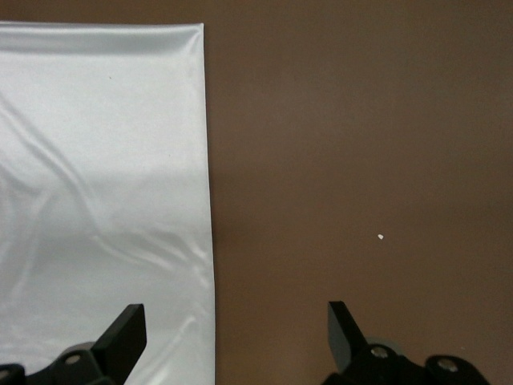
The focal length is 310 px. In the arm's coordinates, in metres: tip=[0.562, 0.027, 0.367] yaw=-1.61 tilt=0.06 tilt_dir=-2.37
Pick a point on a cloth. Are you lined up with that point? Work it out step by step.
Cloth: at (106, 232)
Spot straight below the gripper: (240, 195)
Gap right in the image ≈ -0.230 m
Gap up in the image ≈ -0.060 m
Image right, in the arm's axes = (cos(yaw), sin(yaw)) = (cos(-1.61), sin(-1.61)) = (-0.039, -0.999)
Image up, in the arm's axes = (-sin(yaw), cos(yaw)) = (0.999, -0.039)
Move = gap right × image right + gap up × image up = -0.230 × (-0.039, -0.999) + (-0.060) × (0.999, -0.039) = (-0.051, 0.232) m
Goal = tip + move = (0.562, 0.027) + (-0.051, 0.232) = (0.511, 0.259) m
Length of the move = √((-0.051)² + 0.232²) = 0.238 m
Lined up (within 0.02 m)? 0.238 ≥ 0.02, so no
